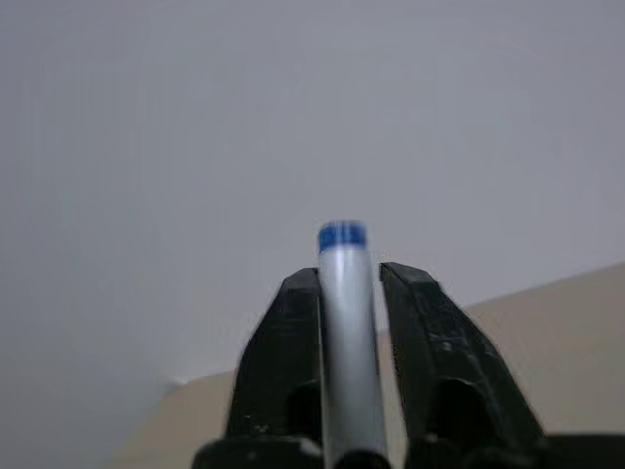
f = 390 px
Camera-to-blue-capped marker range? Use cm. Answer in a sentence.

The range from the camera to the blue-capped marker is 9.1 centimetres.

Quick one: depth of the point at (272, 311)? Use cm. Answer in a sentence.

In this image, the depth of the point at (272, 311) is roughly 7.4 centimetres.

